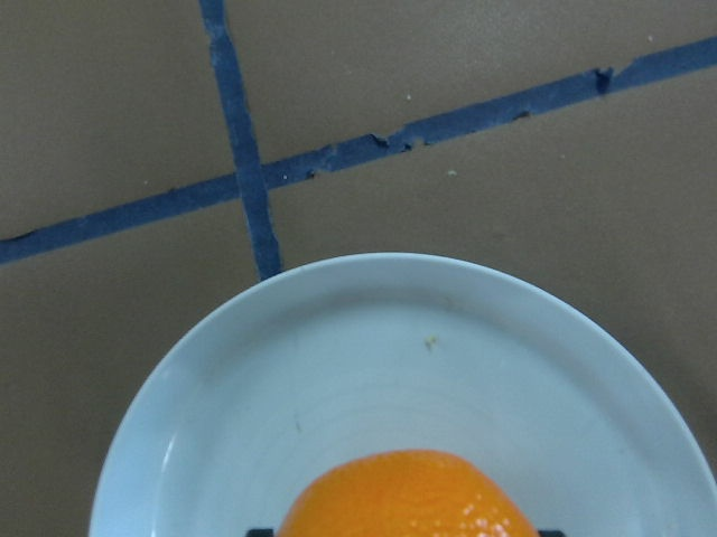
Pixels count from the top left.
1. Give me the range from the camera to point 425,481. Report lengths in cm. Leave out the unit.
13.5
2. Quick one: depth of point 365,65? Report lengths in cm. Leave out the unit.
18.8
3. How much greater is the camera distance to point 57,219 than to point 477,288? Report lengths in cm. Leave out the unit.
4.1
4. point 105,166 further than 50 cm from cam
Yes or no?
No
